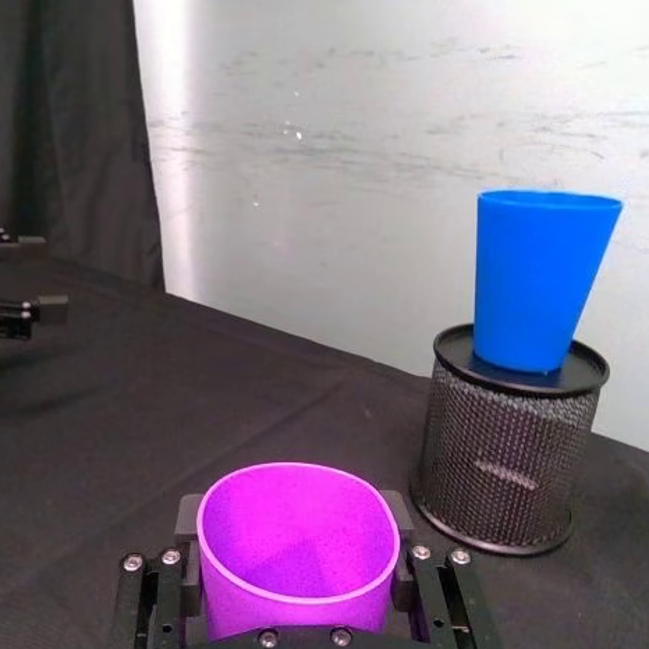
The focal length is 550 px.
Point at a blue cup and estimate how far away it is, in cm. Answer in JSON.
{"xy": [541, 277], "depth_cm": 24.7}
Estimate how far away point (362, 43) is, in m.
0.728
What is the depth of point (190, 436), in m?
0.390
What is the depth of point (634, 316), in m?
0.610
